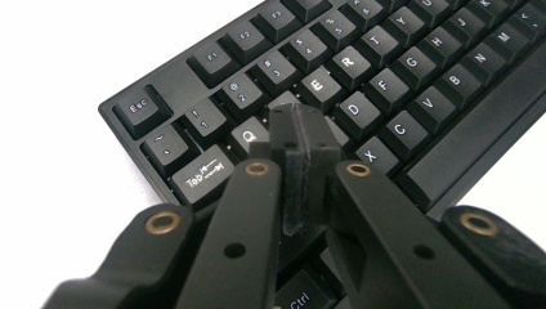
If you stood in front of the camera facing into its lens, which hand would be on the side of the key at (141, 111): right or left? Right
Pushing it toward the image centre, which direction does the keyboard at (417, 72) go: right or left? Left
